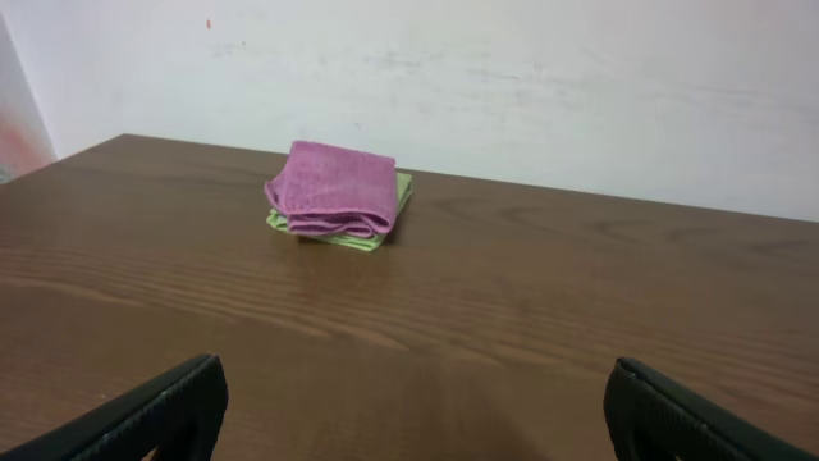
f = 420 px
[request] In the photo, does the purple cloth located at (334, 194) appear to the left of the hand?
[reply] yes
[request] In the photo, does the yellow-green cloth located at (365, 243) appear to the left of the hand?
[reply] yes
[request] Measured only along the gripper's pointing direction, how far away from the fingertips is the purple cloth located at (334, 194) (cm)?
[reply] Around 32.3 centimetres to go.
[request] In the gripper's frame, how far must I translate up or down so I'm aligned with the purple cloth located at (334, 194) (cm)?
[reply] The gripper's vertical error to the purple cloth located at (334, 194), expressed in its own frame, is 7.9 centimetres down.
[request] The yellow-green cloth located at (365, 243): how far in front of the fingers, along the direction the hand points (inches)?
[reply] I'd say 12.5 inches.
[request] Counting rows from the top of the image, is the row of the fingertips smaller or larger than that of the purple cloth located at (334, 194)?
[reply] The row number is larger for the fingertips.
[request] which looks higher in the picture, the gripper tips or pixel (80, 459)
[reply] The gripper tips are higher in the picture.
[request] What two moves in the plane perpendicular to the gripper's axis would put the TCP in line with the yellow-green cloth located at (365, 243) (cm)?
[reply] The gripper should go 5.0 centimetres left and 13.2 centimetres down.
